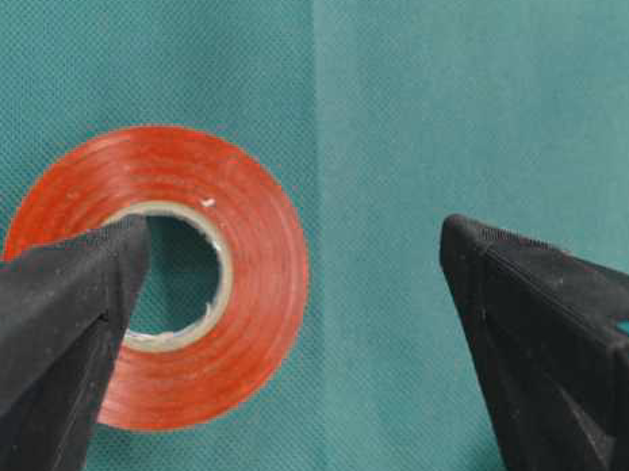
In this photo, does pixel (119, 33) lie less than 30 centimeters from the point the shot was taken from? yep
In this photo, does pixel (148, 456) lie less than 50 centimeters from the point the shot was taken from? yep
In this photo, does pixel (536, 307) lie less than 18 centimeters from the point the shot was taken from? yep
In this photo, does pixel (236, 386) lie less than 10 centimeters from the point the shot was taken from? nope
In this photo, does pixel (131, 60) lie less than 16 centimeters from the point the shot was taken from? nope
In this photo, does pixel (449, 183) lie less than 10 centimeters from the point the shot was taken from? nope
